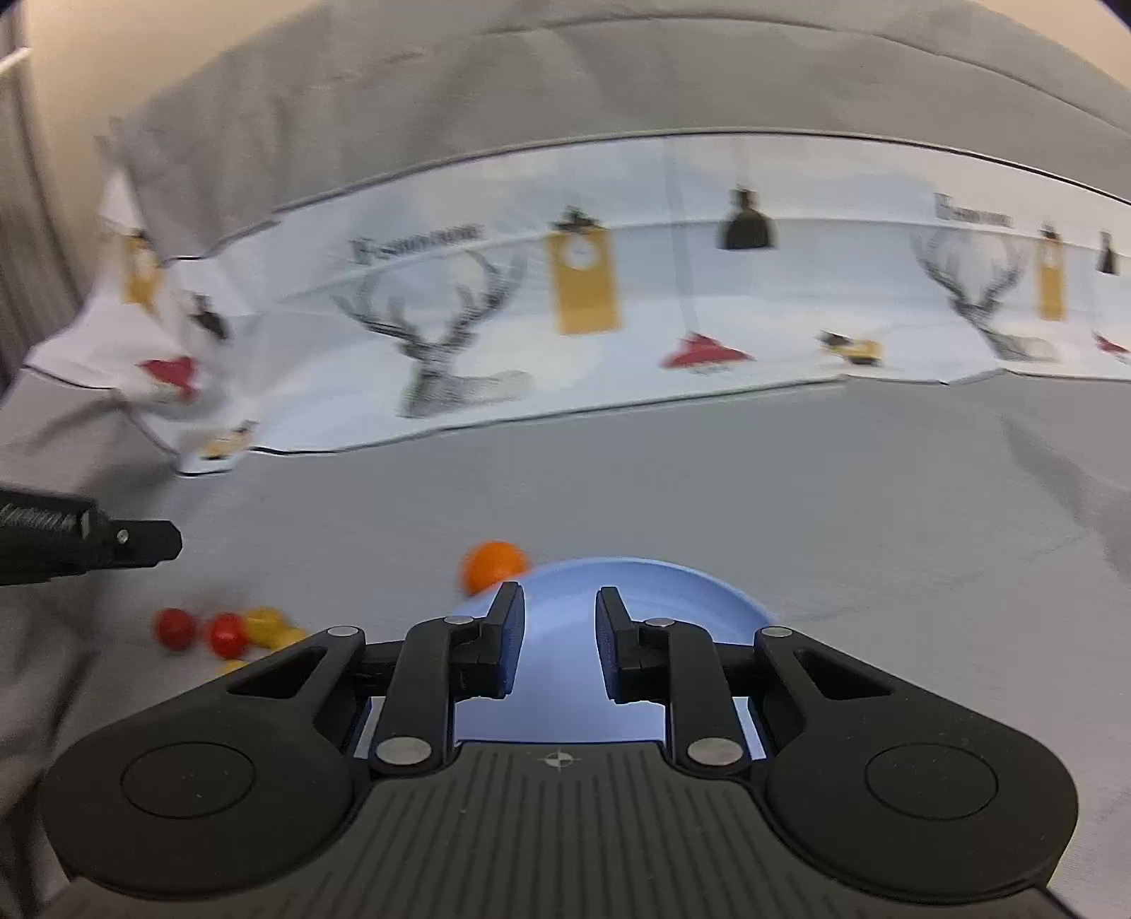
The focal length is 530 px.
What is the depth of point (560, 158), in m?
0.43
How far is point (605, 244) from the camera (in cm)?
47.6
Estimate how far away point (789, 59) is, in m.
0.36
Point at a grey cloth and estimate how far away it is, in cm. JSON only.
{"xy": [707, 481], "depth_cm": 34.7}
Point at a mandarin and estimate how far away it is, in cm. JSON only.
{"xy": [493, 563], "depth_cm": 29.5}
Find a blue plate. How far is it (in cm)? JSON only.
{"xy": [637, 587], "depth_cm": 27.7}
